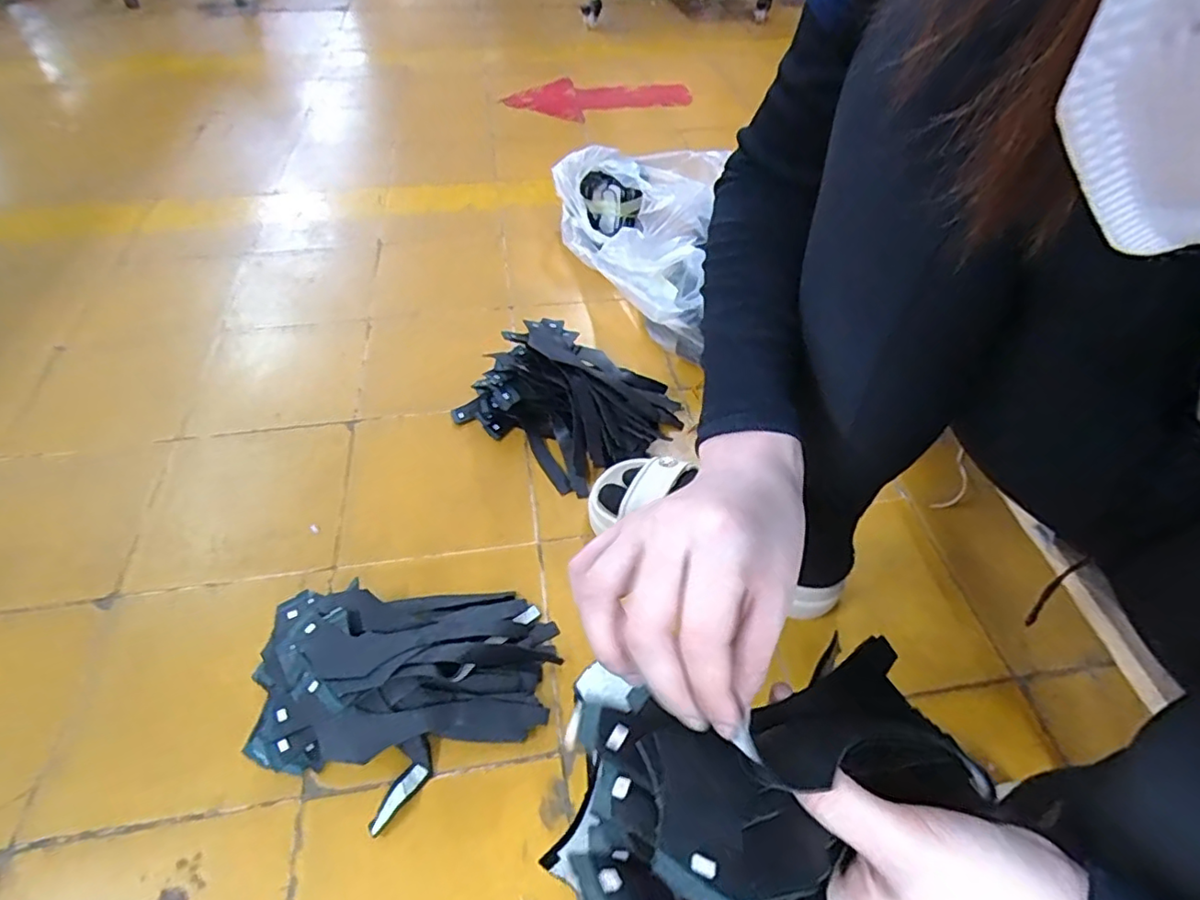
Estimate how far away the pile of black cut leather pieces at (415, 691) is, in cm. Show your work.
Edges: (256, 665), (561, 663)
Real span ≈ 24.5 cm
Apparent span = √((561 - 256)² + (665 - 663)²) = 305 px
Focal length ≈ 590 px
Depth = focal length × real span / apparent span = 590 × 24.5 / 305 = 47.4 cm
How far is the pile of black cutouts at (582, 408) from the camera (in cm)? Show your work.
Edges: (490, 355), (646, 457)
Real span ≈ 21.4 cm
Apparent span = √((646 - 490)² + (457 - 355)²) = 186 px
Depth = focal length × real span / apparent span = 590 × 21.4 / 186 = 67.9 cm
